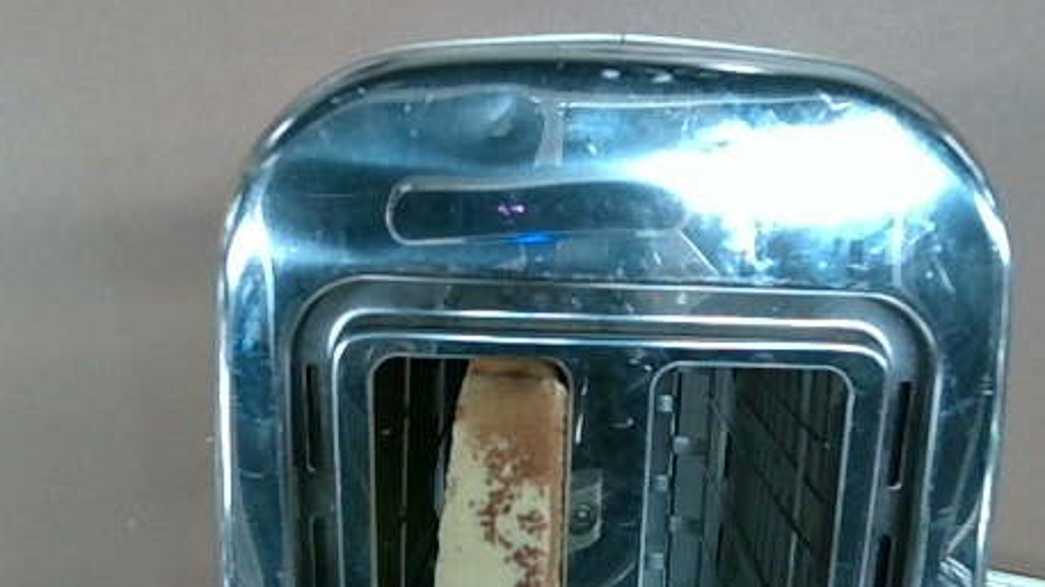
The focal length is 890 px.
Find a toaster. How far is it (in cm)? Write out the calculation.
Pixel: (744, 243)
Endpoints: (218, 371), (995, 463)
Size in pixels = √((995 - 218)² + (463 - 371)²) = 782 px
Actual size ≈ 14.7 cm
Depth = focal length × actual size / size in pixels = 890 × 14.7 / 782 = 16.7 cm
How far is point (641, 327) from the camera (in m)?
0.16
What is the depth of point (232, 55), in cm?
32.7
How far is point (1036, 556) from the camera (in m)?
0.36
